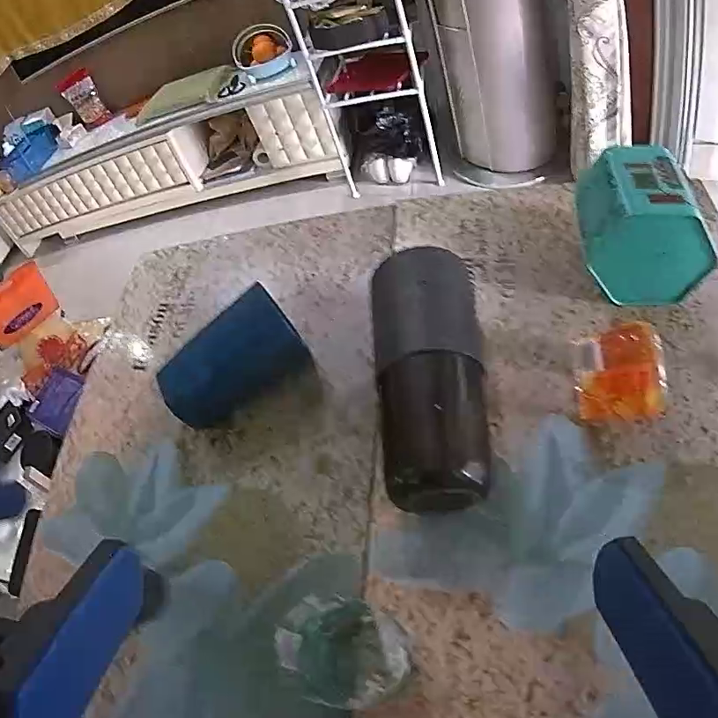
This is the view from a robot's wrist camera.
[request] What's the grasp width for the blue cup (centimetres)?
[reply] 6.8 cm wide.
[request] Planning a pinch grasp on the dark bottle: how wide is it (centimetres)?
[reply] 6.9 cm wide.
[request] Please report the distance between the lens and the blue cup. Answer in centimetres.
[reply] It's about 40.2 cm away.
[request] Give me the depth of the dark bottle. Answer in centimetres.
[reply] Somewhere near 30.9 cm.
